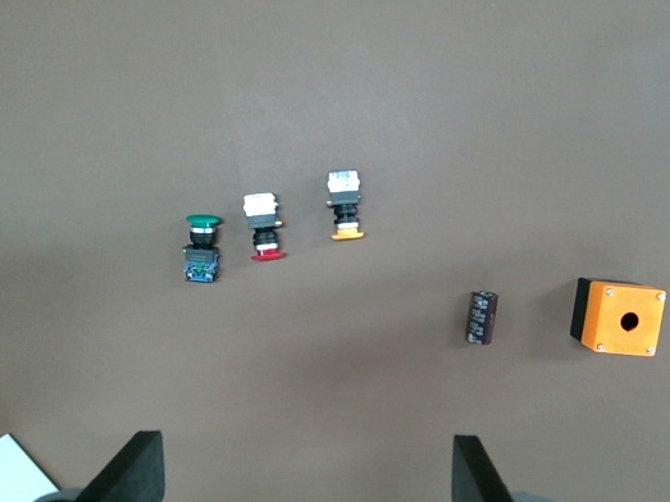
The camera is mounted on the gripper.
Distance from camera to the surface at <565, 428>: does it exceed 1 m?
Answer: No
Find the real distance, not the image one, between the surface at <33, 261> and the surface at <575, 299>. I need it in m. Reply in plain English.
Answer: The distance of the surface at <33, 261> from the surface at <575, 299> is about 0.681 m.
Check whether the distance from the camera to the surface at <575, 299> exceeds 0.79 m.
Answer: No
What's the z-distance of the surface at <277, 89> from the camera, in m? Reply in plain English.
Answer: The camera depth at the surface at <277, 89> is 0.593 m.
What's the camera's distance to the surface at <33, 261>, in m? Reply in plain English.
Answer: Relative to the camera, the surface at <33, 261> sits at a depth of 0.623 m.
